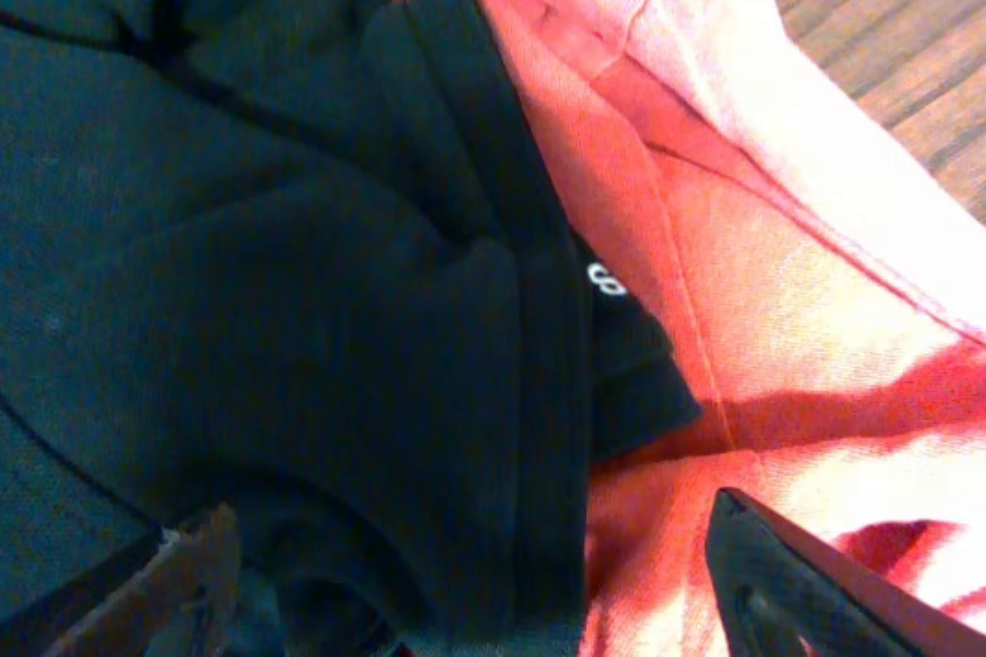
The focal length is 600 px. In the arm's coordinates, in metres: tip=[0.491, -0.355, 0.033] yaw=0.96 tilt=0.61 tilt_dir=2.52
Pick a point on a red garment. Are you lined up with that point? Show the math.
Red garment: pixel (866, 326)
Where the gripper would land if lowered vertically: (466, 535)
Gap right in the picture ≈ 0.085 m
Gap up in the picture ≈ 0.040 m
Picture right, in the arm's axes = (cos(yaw), sin(yaw)) = (cos(0.96), sin(0.96)) = (0.574, 0.819)
Picture up, in the arm's axes = (-sin(yaw), cos(yaw)) = (-0.819, 0.574)
Move = gap right × picture right + gap up × picture up = 0.085 × (0.574, 0.819) + 0.040 × (-0.819, 0.574) = (0.016, 0.093) m
New position = tip + move = (0.491, -0.355) + (0.016, 0.093) = (0.507, -0.262) m
Distance to move = √(0.016² + 0.093²) = 0.094 m
Lined up (within 0.02 m)? 0.094 ≥ 0.02, so no
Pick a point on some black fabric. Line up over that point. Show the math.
Black fabric: pixel (245, 302)
Where the gripper would land if lowered vertically: (466, 535)
Gap right in the picture ≈ -0.038 m
Gap up in the picture ≈ 0.038 m
Picture right, in the arm's axes = (cos(yaw), sin(yaw)) = (cos(0.96), sin(0.96)) = (0.574, 0.819)
Picture up, in the arm's axes = (-sin(yaw), cos(yaw)) = (-0.819, 0.574)
Move = gap right × picture right + gap up × picture up = -0.038 × (0.574, 0.819) + 0.038 × (-0.819, 0.574) = (-0.053, -0.009) m
New position = tip + move = (0.491, -0.355) + (-0.053, -0.009) = (0.438, -0.364) m
Distance to move = √((-0.053)² + (-0.009)²) = 0.054 m
Already lined up (within 0.02 m)? 0.054 ≥ 0.02, so no
